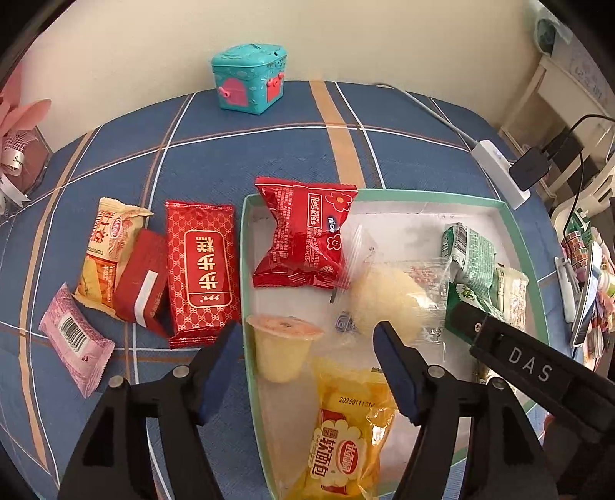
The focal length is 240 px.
Operator: How far is point [329, 300] from where the picture was taken?
1. 6.9 inches
2. 14.3 inches
3. 3.3 inches
Robot: 1.
Operator: How far is point [368, 306] from where the picture was taken?
1. 3.6 inches
2. 5.5 inches
Robot: 2.
Operator: How far is point [432, 307] from where the picture was taken?
1. 7.9 inches
2. 11.2 inches
3. 5.5 inches
4. 15.9 inches
Robot: 3.
Operator: How far is point [385, 91] from where the picture was taken?
1. 12.5 inches
2. 22.1 inches
Robot: 1.
